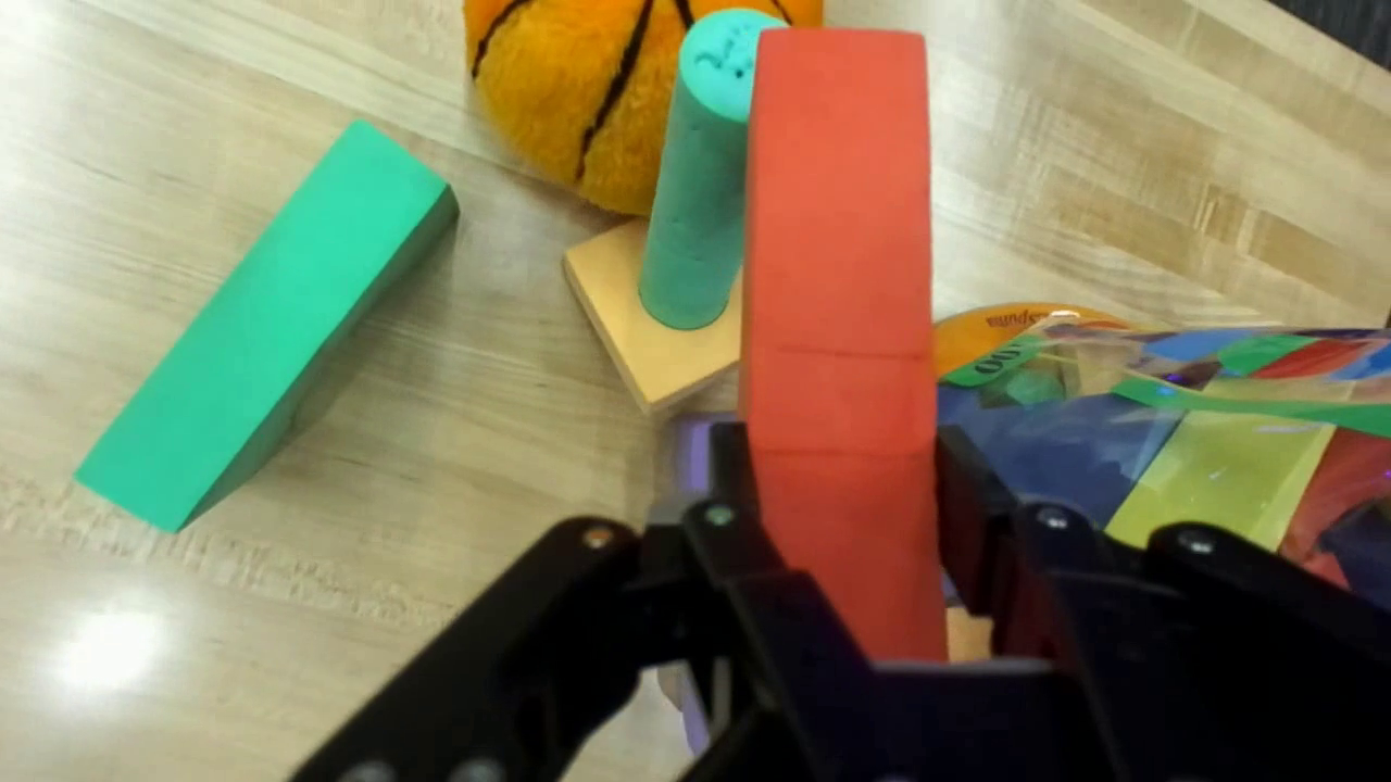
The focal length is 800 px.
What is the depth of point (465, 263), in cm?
35.3
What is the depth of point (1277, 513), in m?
0.25
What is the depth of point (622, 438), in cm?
37.7
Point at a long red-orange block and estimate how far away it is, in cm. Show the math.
Location: (838, 394)
Endpoints: (743, 348), (932, 342)
Span in the image = sqrt((932 - 743)^2 + (348 - 342)^2) = 189 px
Real span ≈ 3.9 cm
Depth = focal length * real span / span in the image = 800 * 3.9 / 189 = 16.5 cm
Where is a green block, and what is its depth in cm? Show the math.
Location: (196, 432)
Endpoints: (132, 514), (413, 158)
Span in the image = sqrt((413 - 132)^2 + (514 - 158)^2) = 454 px
Real span ≈ 15.2 cm
Depth = focal length * real span / span in the image = 800 * 15.2 / 454 = 26.8 cm
